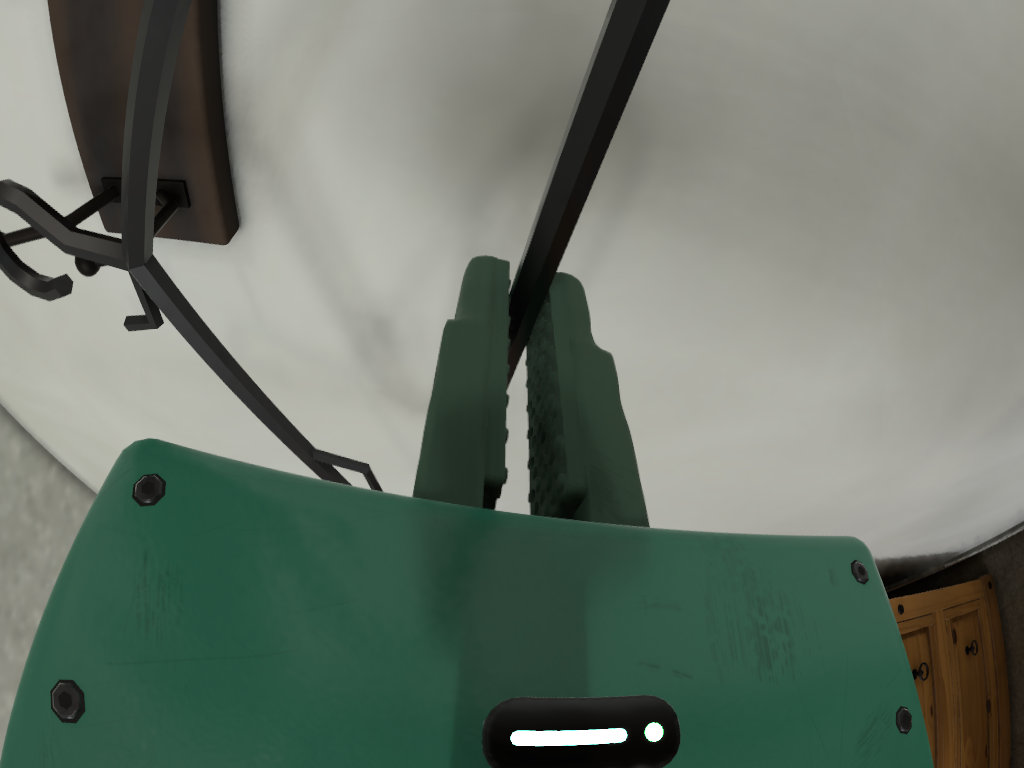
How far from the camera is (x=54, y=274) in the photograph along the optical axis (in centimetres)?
24.0

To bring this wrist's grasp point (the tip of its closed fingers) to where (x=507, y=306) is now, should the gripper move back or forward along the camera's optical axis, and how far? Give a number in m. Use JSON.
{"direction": "back", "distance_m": 0.037}

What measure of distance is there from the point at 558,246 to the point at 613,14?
0.162 feet

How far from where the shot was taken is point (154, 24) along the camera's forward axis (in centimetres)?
5.2

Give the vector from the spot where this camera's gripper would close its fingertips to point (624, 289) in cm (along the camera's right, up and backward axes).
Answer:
(5.9, 1.6, -10.5)

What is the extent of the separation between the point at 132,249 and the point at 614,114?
12.7 cm

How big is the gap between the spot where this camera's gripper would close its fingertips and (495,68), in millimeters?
88

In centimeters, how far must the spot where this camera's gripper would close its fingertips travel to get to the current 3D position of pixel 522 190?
7.9

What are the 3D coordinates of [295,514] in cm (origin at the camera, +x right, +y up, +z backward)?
(-2.2, -1.3, -4.3)

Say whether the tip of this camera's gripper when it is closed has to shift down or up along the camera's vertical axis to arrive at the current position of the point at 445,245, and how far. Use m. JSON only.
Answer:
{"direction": "up", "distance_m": 0.034}

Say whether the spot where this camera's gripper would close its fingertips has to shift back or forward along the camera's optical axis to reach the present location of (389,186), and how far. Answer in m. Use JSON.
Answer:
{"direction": "forward", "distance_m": 0.060}

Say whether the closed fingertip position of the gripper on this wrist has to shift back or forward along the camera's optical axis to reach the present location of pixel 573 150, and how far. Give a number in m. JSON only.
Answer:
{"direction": "back", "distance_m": 0.064}

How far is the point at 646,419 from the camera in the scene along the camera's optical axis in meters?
0.350

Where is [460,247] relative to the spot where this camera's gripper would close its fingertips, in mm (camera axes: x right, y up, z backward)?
(-28, 33, -89)

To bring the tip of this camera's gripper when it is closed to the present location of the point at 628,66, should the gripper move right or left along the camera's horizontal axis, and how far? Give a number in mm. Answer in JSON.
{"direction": "right", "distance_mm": 17}

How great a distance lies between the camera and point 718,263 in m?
0.225

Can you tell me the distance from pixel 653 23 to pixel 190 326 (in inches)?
5.88

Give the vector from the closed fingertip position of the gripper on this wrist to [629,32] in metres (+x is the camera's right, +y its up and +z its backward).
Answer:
(0.016, 0.020, 0.084)

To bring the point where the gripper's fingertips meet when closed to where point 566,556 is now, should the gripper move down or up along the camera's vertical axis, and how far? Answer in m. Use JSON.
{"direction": "down", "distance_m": 0.054}

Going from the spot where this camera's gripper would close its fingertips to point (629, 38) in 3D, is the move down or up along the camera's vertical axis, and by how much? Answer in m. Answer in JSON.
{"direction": "up", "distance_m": 0.019}
